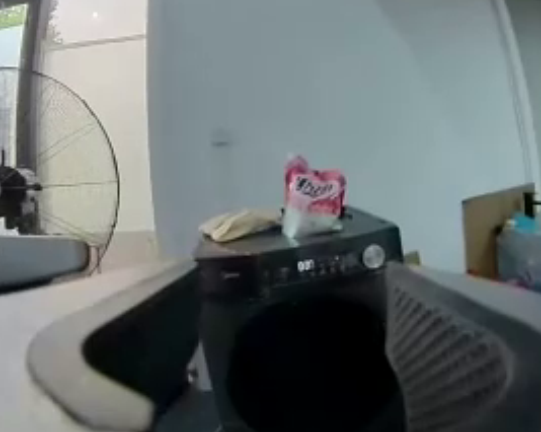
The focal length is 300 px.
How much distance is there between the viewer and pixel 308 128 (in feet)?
5.089

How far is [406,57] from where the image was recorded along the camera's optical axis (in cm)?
152.4

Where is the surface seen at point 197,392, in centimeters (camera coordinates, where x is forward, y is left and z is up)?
(155.0, 36.7, -90.6)

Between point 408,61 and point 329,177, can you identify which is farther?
point 408,61

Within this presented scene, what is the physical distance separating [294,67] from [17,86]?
1872mm

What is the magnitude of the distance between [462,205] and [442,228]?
0.647ft

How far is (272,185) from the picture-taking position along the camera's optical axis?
158.7 centimetres

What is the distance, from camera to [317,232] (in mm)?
932

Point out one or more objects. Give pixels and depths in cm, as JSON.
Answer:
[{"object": "pink pouch", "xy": [313, 189], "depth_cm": 95.4}, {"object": "dial", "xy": [371, 258], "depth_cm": 85.0}]

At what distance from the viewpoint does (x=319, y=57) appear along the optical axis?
148.5 cm

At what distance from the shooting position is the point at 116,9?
1.648 m

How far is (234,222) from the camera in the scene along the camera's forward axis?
101.2 cm

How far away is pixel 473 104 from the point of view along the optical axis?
1.611 metres

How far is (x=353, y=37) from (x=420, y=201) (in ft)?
3.420

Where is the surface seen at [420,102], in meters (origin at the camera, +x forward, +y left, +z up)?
(1.578, -0.890, 0.630)

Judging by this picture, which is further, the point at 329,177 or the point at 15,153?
the point at 15,153

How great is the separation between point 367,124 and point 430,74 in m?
0.553
